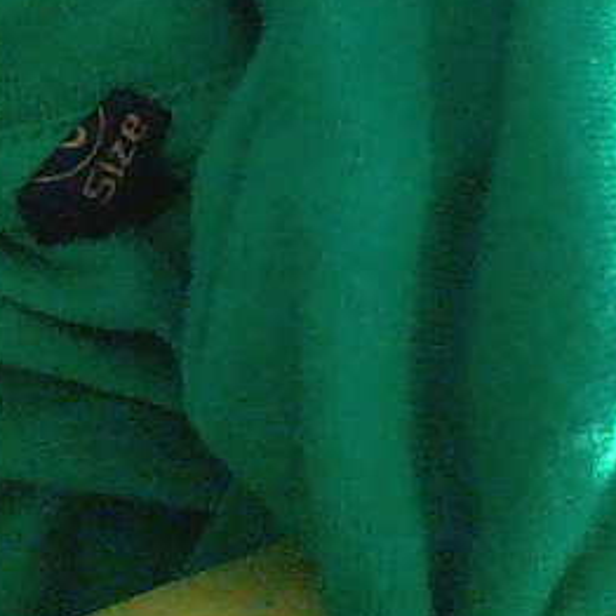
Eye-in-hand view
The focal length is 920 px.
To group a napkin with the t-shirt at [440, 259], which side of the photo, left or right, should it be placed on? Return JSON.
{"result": "right"}
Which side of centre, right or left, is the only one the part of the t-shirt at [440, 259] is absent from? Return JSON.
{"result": "left"}
